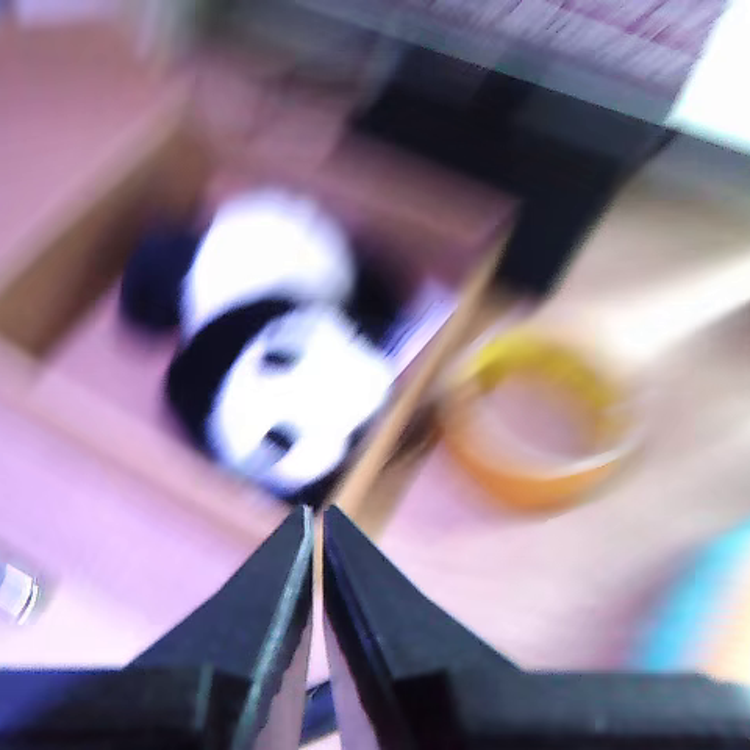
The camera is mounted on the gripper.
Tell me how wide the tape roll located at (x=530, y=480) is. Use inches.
3.4 inches.
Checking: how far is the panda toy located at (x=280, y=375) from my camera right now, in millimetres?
311 millimetres.
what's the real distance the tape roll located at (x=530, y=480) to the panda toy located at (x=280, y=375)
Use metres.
0.126 metres.
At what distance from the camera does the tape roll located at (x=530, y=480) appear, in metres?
0.330 metres.
